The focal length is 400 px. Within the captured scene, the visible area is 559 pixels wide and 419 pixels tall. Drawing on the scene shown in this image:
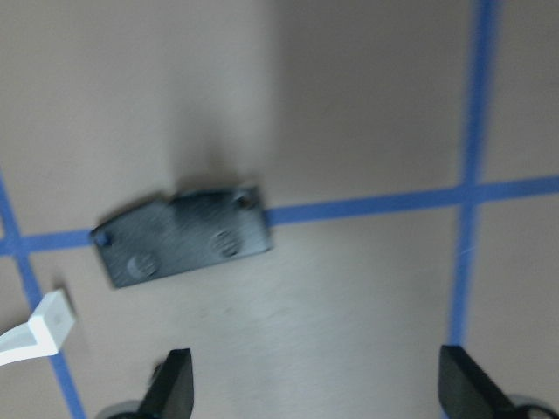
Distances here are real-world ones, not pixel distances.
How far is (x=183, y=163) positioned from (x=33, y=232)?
0.092 m

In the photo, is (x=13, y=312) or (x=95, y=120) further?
(x=13, y=312)

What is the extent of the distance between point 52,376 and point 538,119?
31.2 centimetres

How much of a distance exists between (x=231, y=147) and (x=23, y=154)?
0.104 meters

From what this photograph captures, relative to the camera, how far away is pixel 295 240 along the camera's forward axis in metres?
0.219

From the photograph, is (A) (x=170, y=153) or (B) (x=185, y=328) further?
(B) (x=185, y=328)

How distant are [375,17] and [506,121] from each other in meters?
0.082

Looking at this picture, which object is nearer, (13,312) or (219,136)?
(219,136)

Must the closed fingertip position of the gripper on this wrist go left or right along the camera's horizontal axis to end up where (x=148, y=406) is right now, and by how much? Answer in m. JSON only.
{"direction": "left", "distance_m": 0.049}

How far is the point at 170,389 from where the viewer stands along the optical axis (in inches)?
4.65

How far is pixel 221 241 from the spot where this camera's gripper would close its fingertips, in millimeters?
77

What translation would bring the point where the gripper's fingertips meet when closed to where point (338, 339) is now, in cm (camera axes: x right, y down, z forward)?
(2.2, 1.9, 8.3)

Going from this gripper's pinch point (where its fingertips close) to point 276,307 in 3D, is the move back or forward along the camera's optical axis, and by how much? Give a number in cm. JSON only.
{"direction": "forward", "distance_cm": 7.4}

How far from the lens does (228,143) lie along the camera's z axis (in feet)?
0.656

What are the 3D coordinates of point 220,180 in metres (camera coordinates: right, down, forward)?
(-0.031, -0.016, 0.207)

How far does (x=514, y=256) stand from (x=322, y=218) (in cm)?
10.9

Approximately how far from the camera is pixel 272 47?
18.4cm

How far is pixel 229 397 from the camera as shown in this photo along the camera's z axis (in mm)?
259

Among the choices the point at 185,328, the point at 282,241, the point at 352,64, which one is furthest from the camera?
the point at 185,328

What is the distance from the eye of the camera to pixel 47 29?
181 mm

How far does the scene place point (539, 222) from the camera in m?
0.216

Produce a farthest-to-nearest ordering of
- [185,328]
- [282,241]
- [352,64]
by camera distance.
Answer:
[185,328], [282,241], [352,64]

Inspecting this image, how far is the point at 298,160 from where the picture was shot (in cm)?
20.3

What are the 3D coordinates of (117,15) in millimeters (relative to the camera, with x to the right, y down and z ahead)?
(-73, -87, 179)

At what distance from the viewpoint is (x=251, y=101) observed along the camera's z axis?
19.3cm

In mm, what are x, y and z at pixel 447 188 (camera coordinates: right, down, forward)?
(85, -11, 209)

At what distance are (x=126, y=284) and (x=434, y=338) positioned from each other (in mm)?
181
